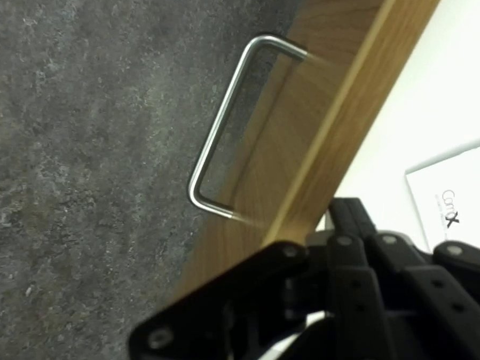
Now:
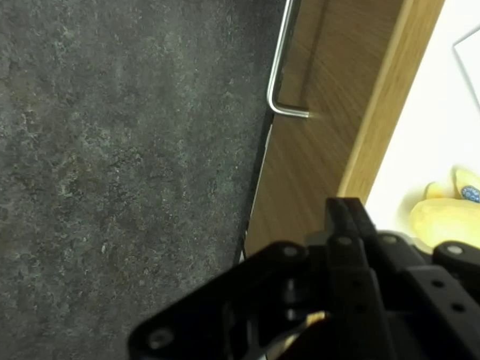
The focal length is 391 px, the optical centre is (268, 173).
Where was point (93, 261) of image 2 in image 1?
[13, 303]
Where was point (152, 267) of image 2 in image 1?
[76, 323]
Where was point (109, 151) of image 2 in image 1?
[63, 188]
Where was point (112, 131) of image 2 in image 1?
[71, 169]
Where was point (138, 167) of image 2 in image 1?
[89, 212]
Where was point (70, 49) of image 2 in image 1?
[50, 81]
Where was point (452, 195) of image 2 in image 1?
hidden
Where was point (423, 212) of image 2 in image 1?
hidden
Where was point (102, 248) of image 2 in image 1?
[27, 289]
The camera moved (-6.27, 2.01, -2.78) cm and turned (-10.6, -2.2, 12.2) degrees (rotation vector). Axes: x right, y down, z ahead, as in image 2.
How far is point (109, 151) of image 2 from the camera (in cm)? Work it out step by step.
In image 1: (63, 188)
Lens distortion: small
With the camera's turn undone = (63, 188) rotated by (10.6, 2.2, -12.2) degrees = (82, 157)
Parallax in x = 82 - 109 = -27 px
Pixels from centre = 82 - 268 = -186 px
Depth = (focal length * move right - pixels from centre * move ahead) / parallax = (391 * (-6.27) - (-186) * (-2.78)) / (-27) = (-2451.57 - 517.08) / (-27) = -2968.65 / (-27) = 110.0 cm
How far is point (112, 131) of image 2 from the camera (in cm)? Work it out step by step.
In image 1: (71, 169)
Lens distortion: small
With the camera's turn undone = (71, 169) rotated by (10.6, 2.2, -12.2) degrees = (84, 137)
Parallax in x = 84 - 112 = -28 px
Pixels from centre = 84 - 268 = -184 px
Depth = (focal length * move right - pixels from centre * move ahead) / parallax = (391 * (-6.27) - (-184) * (-2.78)) / (-28) = (-2451.57 - 511.52) / (-28) = -2963.09 / (-28) = 105.8 cm
